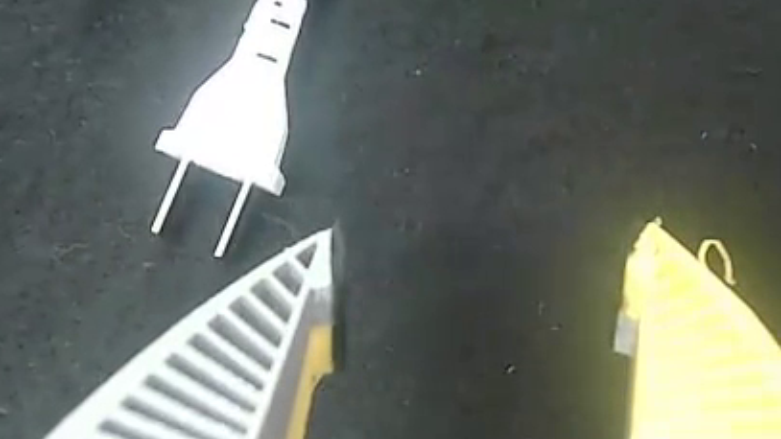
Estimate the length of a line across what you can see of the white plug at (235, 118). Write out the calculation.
True span ≈ 1.9 cm
Opposite edges: (183, 112), (286, 125)
Span in pixels = √((286 - 183)² + (125 - 112)²) = 104 px
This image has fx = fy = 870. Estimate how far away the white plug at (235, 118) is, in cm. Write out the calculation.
Distance = focal length × true span / span in pixels = 870 × 1.9 / 104 = 15.9 cm
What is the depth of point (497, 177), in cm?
18.0
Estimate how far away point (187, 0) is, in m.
0.181
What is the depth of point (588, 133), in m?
0.185
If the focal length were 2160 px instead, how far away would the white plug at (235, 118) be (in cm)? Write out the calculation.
Distance = focal length × true span / span in pixels = 2160 × 1.9 / 104 = 39.5 cm
